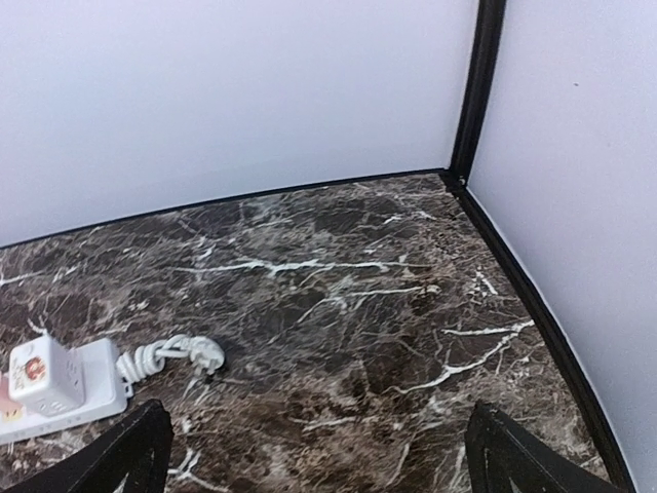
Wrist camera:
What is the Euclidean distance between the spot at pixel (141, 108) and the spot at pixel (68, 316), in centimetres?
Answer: 29.5 cm
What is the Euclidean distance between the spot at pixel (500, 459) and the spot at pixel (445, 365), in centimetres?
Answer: 27.5 cm
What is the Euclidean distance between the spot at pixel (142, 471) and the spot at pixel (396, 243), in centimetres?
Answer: 40.4 cm
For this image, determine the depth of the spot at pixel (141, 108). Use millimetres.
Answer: 412 mm
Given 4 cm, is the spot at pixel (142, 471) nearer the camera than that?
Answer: No
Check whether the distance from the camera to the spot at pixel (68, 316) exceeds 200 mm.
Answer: Yes
